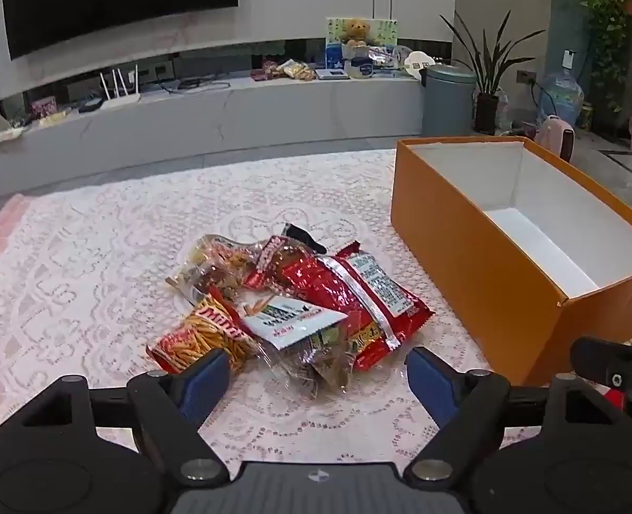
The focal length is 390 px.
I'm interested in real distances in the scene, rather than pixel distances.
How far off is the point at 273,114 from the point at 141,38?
32.10 inches

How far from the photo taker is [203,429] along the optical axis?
288mm

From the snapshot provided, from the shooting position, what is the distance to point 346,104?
180.5cm

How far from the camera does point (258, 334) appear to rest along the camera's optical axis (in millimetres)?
310

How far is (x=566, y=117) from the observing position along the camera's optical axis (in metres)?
2.046

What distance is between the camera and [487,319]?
13.02 inches

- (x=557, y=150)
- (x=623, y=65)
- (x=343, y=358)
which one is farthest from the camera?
(x=623, y=65)

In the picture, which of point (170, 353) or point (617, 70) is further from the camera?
point (617, 70)

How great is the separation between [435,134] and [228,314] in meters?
1.739

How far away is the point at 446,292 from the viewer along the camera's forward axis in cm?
40.2

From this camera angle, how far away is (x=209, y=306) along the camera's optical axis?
34.0 centimetres

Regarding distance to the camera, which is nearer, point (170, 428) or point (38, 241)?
point (170, 428)

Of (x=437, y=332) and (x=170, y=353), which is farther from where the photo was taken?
(x=437, y=332)

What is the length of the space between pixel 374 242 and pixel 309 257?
132 millimetres

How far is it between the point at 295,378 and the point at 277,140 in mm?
1690

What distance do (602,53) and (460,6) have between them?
3.722ft

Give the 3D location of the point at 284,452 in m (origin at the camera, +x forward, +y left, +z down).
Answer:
(0.274, 0.024, 0.149)

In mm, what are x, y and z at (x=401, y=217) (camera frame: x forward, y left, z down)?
(481, -106, -49)

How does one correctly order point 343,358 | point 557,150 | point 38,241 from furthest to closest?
1. point 557,150
2. point 38,241
3. point 343,358

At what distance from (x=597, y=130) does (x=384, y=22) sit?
1773 mm

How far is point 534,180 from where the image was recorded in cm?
49.8

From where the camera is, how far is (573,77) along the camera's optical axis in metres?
2.004

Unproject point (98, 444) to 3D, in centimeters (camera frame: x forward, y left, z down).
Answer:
(6.3, 4.3, 3.7)
